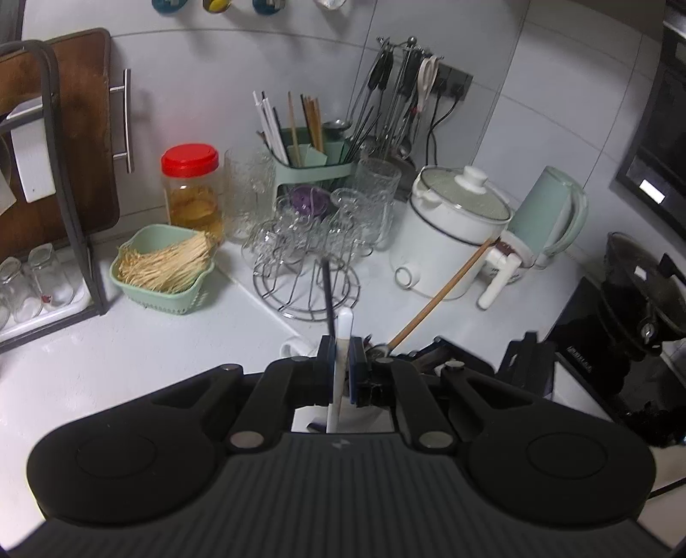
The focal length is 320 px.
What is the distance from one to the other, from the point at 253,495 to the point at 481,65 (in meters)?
1.031

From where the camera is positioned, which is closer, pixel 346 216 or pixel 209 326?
pixel 209 326

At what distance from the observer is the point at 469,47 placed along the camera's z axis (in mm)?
666

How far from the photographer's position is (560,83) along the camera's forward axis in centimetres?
70.6

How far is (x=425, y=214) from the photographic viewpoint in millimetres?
471

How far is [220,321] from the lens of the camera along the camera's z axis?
1.348ft

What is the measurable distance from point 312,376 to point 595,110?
3.532 ft

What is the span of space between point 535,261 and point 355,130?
534 millimetres

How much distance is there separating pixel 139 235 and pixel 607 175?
1.157 meters

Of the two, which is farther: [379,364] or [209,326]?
[209,326]

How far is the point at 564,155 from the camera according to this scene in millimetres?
787

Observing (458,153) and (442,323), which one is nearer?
(442,323)

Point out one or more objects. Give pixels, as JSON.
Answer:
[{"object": "slim white plastic utensil handle", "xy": [340, 365]}]

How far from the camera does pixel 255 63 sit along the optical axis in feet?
1.415

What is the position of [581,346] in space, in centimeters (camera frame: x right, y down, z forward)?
(49.3, 15.6, 51.8)

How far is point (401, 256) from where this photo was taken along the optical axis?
0.540 meters

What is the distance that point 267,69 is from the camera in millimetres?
452

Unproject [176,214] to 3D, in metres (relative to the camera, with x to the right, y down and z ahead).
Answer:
(-0.245, -0.083, 0.431)
